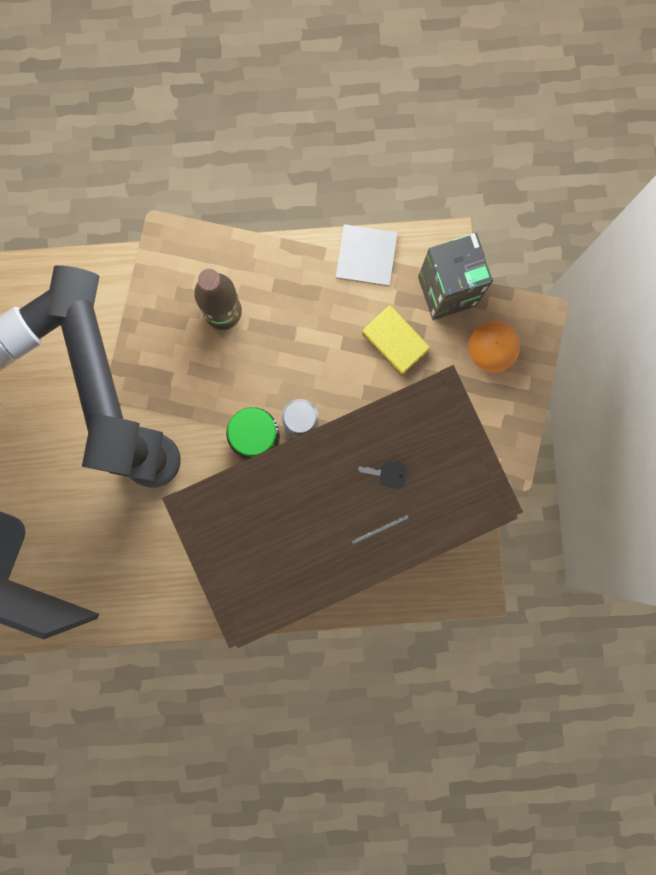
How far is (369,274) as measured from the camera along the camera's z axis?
72.93 inches

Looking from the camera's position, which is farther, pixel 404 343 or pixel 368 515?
pixel 404 343

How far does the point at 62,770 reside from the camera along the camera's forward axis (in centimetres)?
259.4

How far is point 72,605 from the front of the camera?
1703 millimetres

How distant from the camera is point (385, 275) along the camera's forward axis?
185.2 centimetres

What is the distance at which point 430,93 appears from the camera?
2722mm

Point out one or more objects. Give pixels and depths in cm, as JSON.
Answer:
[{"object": "sponge", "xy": [395, 340], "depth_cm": 182.4}, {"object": "key", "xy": [389, 473], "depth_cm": 117.9}]

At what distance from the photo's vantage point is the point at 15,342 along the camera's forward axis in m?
1.610

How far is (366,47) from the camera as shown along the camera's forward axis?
8.955 ft

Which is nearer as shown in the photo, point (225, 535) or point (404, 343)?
point (225, 535)

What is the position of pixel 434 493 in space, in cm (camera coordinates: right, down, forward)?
(10.6, 5.6, 118.2)

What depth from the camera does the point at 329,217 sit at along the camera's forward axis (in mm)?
2697

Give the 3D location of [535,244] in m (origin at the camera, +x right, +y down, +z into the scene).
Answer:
(0.470, -0.437, 2.695)

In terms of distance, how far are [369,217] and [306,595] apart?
1663 mm

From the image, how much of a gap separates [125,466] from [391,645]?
1.226 meters

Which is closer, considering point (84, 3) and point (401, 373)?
point (401, 373)

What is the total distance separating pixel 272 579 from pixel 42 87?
1.903m

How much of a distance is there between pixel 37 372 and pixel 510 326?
734 millimetres
